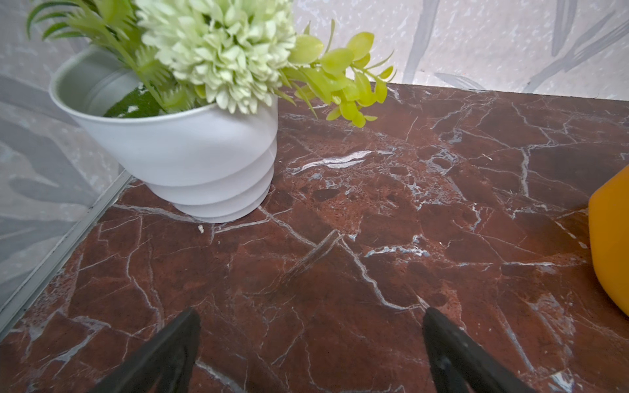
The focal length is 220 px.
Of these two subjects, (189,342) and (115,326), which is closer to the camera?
(189,342)

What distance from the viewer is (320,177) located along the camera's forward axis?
0.240 metres

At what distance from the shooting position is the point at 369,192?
22.9 centimetres

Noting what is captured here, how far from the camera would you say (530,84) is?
1.231 feet

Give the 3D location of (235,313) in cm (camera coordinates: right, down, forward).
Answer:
(-5.6, 8.1, 16.0)

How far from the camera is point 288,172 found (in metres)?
0.244

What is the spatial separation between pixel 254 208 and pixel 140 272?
10.0cm

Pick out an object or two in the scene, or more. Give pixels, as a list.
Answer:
- box (612, 244)

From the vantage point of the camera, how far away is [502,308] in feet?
0.539

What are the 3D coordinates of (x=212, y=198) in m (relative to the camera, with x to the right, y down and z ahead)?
(-0.074, 0.002, 0.161)

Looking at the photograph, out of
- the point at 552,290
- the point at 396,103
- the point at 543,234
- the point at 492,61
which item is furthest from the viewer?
the point at 492,61

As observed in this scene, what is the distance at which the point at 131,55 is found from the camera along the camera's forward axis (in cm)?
10.1

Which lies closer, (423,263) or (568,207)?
(423,263)

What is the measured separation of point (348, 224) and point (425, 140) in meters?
0.160

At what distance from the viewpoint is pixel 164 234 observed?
197 millimetres

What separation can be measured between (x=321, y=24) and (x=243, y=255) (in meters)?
0.355

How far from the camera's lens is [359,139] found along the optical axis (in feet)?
0.915

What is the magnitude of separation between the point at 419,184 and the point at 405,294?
0.374 ft
